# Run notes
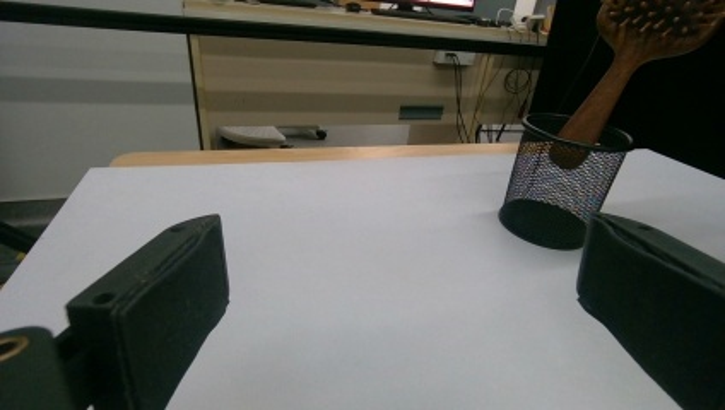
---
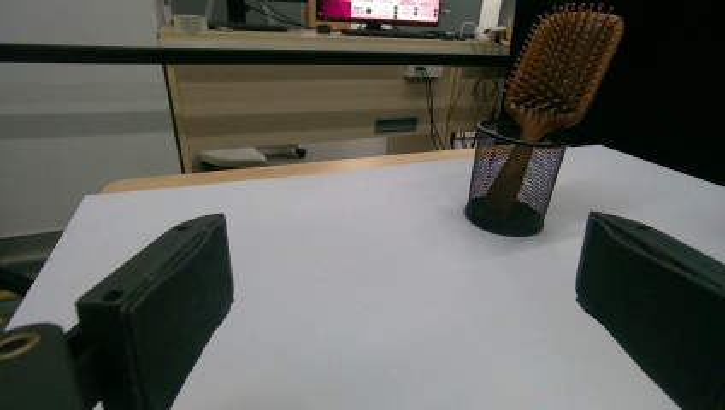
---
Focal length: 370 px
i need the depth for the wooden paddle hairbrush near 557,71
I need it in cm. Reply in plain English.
Approximately 36.5 cm.

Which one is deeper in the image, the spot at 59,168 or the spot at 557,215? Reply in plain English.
The spot at 59,168 is the farther one.

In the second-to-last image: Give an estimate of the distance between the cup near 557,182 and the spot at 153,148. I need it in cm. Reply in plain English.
Approximately 136.3 cm.

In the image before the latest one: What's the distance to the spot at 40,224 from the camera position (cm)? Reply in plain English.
Looks like 129.0 cm.

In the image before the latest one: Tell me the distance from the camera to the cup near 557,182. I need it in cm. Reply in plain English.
30.4 cm from the camera.

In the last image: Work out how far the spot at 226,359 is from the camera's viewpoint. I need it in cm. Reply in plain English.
22.2 cm, roughly.

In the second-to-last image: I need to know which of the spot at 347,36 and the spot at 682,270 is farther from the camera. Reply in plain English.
The spot at 347,36 sits farther back.

